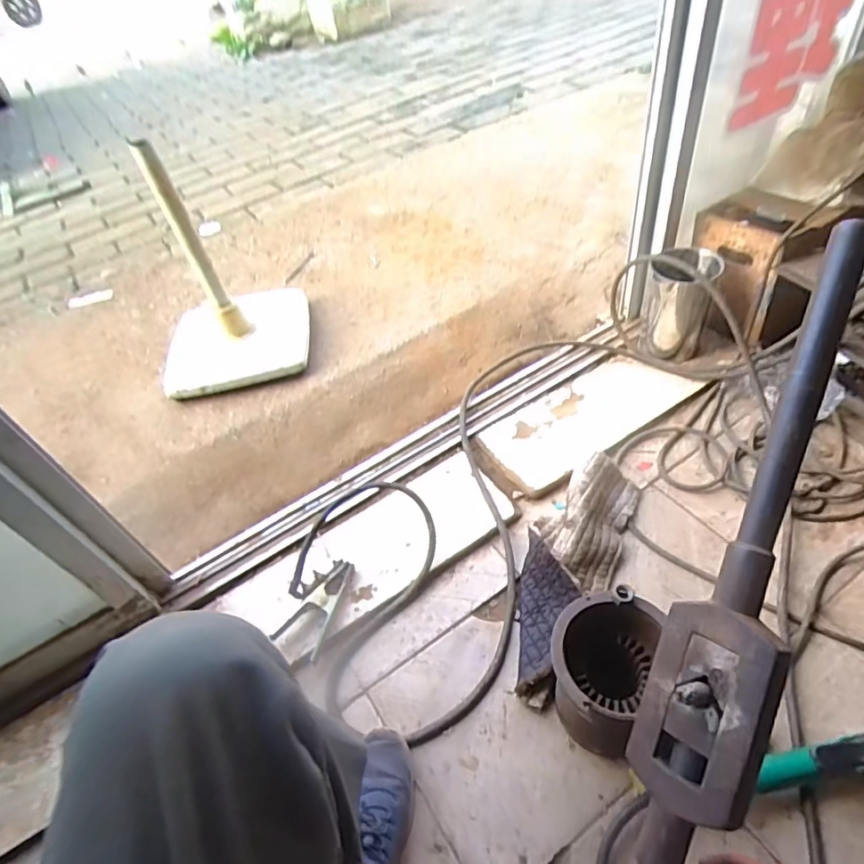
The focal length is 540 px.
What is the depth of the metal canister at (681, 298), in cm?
111.5
